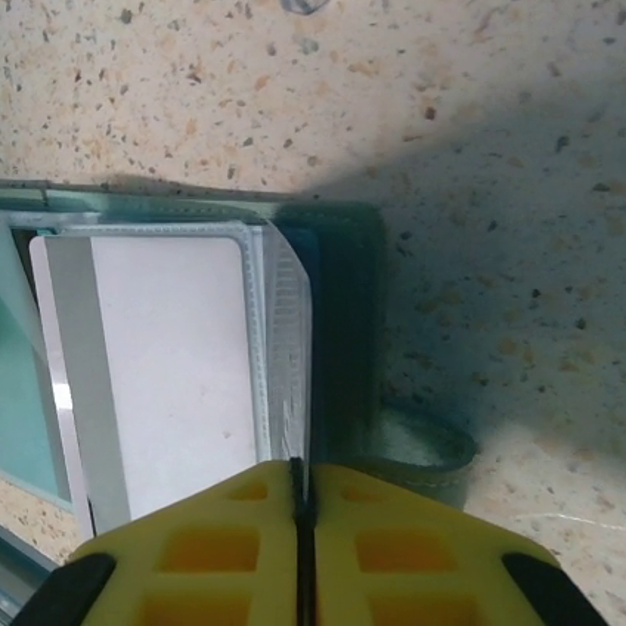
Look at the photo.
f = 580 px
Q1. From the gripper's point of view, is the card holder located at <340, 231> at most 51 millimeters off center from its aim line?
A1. Yes

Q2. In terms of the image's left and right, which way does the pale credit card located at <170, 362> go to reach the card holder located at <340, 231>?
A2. right

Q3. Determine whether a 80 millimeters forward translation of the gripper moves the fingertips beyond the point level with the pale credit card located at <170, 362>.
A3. Yes

